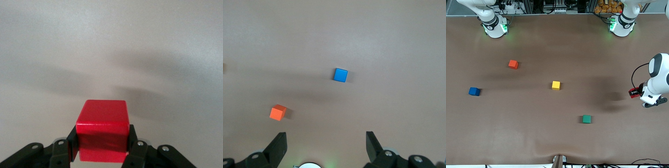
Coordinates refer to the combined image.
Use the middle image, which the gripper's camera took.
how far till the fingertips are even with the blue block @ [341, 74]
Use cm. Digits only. 41.6
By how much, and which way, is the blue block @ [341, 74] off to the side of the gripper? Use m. 0.038 to the right
